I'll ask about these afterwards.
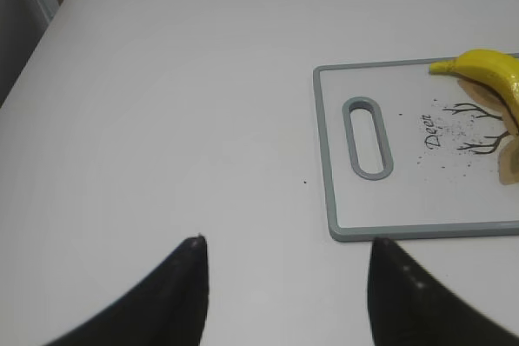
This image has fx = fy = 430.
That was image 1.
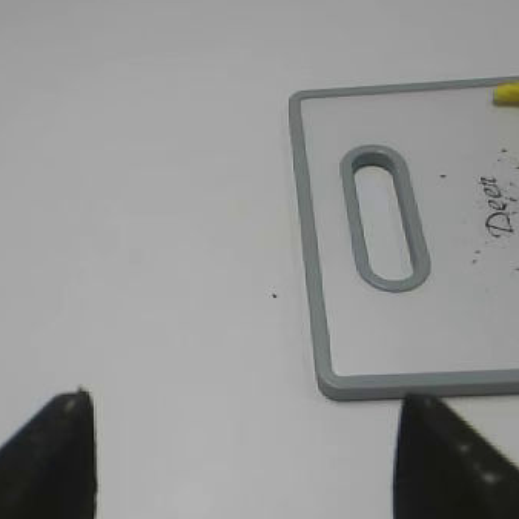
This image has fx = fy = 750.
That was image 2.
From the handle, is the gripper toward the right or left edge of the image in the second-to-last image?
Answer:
Left.
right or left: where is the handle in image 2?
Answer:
Right.
